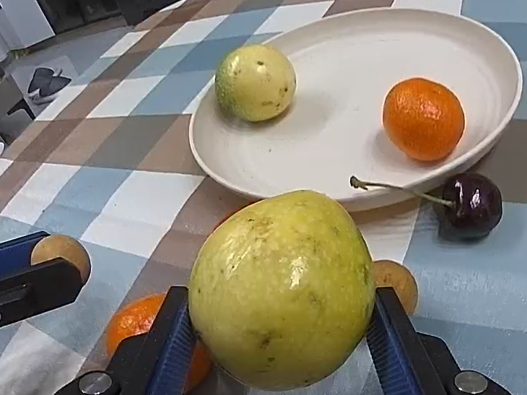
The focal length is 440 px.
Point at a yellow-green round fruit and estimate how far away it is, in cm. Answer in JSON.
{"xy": [281, 289], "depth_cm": 8.3}
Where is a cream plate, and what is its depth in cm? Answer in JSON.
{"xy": [330, 139], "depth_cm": 25.3}
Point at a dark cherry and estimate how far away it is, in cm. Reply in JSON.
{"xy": [474, 214], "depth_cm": 17.1}
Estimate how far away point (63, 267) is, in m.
0.15
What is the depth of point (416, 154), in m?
0.21
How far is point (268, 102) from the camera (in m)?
0.26
